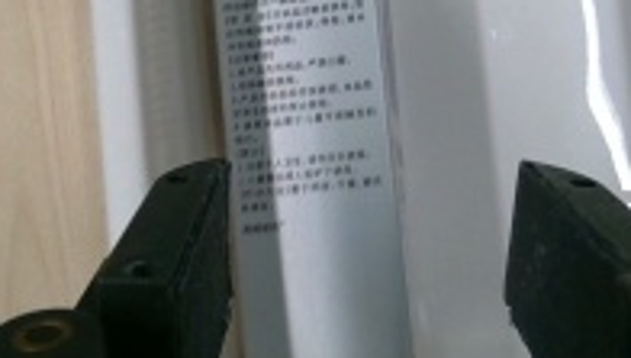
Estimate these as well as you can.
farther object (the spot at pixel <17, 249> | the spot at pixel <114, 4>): the spot at pixel <17, 249>
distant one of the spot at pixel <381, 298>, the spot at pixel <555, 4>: the spot at pixel <555, 4>
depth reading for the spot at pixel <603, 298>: 75 millimetres
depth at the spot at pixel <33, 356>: 64 millimetres
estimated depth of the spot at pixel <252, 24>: 151 millimetres
